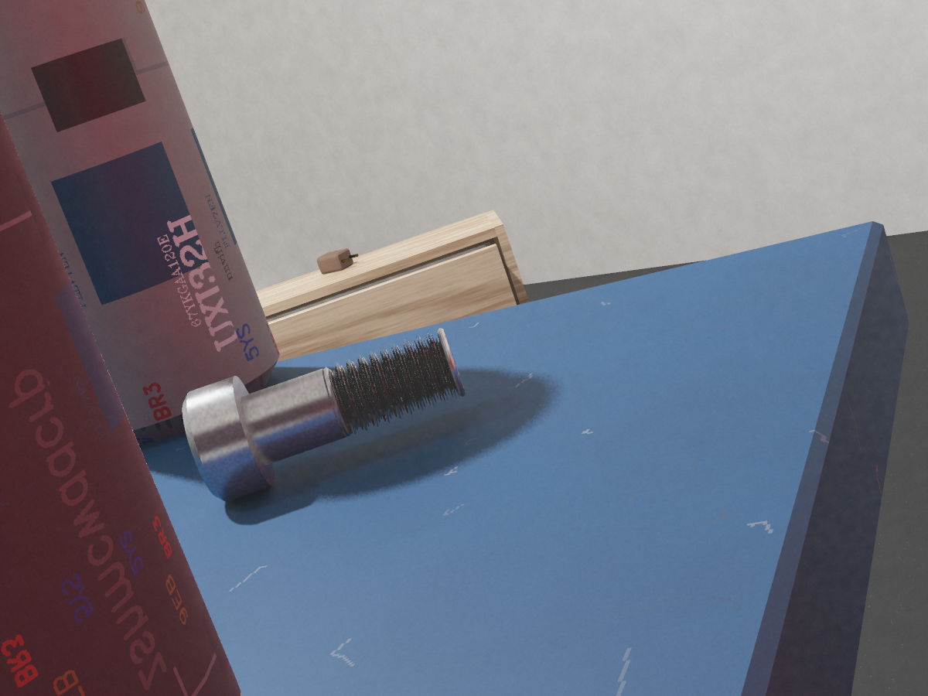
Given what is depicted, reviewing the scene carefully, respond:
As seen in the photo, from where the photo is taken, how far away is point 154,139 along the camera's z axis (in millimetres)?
358

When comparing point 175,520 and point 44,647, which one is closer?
point 44,647

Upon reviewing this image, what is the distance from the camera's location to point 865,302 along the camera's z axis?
29.4cm

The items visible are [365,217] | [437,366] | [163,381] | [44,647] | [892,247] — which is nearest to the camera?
[44,647]

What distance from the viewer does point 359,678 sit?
0.199 meters

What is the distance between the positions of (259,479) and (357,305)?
1.626m

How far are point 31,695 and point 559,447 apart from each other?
0.461 ft

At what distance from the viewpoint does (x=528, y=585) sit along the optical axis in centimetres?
20.9

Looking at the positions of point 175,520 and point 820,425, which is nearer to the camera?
point 820,425

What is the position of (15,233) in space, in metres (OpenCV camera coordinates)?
(-0.046, -0.012, 0.145)

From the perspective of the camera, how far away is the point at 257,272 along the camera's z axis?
566.3 cm

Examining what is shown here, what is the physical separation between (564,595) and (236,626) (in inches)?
2.40

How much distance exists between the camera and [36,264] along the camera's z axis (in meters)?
0.148

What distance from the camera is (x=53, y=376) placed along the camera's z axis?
14.5 cm

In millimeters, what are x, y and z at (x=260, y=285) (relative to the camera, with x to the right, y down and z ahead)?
(-827, -253, 5688)

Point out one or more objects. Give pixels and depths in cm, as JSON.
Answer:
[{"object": "bolt", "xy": [306, 412], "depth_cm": 29.0}]

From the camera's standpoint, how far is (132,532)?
0.497ft

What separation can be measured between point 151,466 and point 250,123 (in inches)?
201.10
